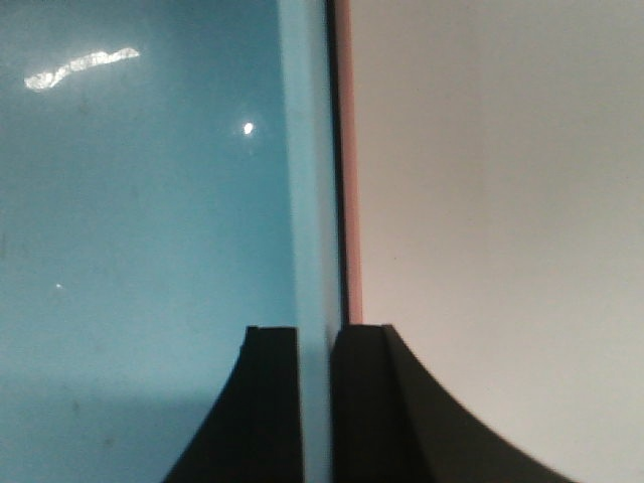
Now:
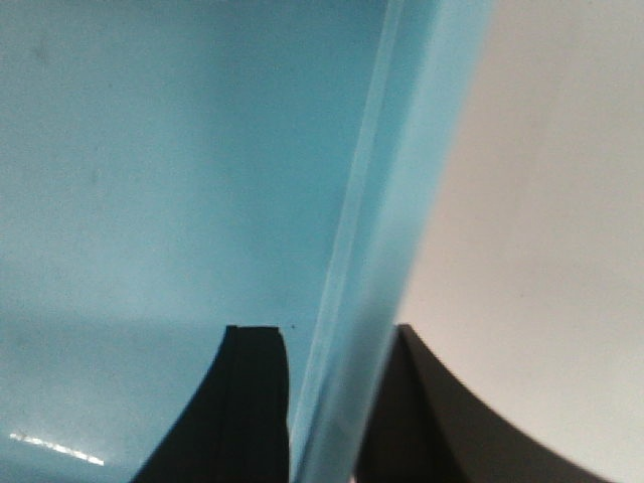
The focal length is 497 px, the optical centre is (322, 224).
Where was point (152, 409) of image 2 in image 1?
hidden
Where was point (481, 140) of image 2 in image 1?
[429, 123]
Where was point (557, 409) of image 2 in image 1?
[528, 302]
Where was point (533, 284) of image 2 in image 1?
[488, 214]
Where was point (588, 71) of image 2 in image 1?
[489, 64]
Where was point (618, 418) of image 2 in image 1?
[574, 301]
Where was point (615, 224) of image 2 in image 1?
[534, 161]
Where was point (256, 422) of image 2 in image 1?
on the gripper
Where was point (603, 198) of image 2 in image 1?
[520, 145]
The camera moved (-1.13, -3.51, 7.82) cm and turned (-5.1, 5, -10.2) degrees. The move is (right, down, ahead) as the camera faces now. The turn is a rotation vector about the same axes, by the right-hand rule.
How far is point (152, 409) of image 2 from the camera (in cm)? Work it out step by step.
In image 1: hidden, so can't triangulate
Depth by eye ≈ 18.5 cm
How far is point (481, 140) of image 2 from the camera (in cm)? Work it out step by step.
In image 1: (429, 123)
Lens distortion: small
Corrected for the turn = (429, 123) rotated by (5.1, -5, 10.2) degrees = (406, 95)
Disparity in x = 406 − 481 = -75 px
Pixels from centre = 406 − 322 = 84 px
Depth = (focal length × move right − pixels from centre × move ahead) / disparity = (497 × (-1.13) − 84 × 7.82) / (-75) = (-561.61 − 656.88) / (-75) = -1218.49 / (-75) = 16.2 cm
